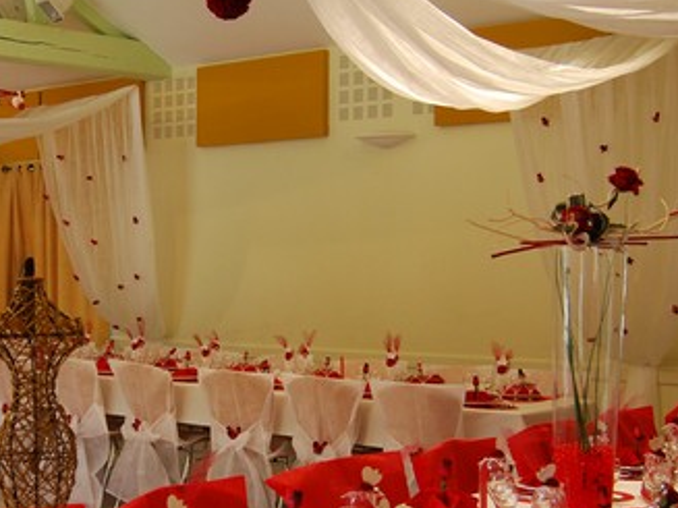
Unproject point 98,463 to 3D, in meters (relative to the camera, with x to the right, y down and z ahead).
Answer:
(-1.44, 1.26, 7.50)

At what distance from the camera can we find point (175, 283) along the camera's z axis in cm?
1064

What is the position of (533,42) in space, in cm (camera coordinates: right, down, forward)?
(123, -135, 843)

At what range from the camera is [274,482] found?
412cm

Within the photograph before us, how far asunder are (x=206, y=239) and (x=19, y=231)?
94.4 inches

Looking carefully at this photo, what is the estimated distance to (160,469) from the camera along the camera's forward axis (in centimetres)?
727

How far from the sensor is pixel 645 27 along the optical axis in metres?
4.39

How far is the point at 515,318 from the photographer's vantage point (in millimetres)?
8581

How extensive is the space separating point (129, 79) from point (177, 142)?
778 mm

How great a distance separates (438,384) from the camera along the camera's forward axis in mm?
6852

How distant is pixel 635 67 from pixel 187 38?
480 cm

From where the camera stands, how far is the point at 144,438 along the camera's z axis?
286 inches

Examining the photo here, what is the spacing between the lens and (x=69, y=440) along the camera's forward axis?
2.54 metres

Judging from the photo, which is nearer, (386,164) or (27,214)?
(386,164)

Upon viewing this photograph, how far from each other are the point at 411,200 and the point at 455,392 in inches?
119

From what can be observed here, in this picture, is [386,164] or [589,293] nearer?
[589,293]

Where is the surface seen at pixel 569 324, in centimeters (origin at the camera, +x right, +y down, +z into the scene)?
(72, 22, 414)

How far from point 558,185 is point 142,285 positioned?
3.65 metres

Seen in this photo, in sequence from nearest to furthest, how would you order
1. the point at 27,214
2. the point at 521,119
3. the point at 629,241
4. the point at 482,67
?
the point at 629,241
the point at 482,67
the point at 521,119
the point at 27,214

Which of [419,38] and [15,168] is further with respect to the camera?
[15,168]

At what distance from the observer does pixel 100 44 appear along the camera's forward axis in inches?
398

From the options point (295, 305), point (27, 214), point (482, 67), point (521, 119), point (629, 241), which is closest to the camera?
point (629, 241)

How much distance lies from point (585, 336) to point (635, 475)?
0.55 m
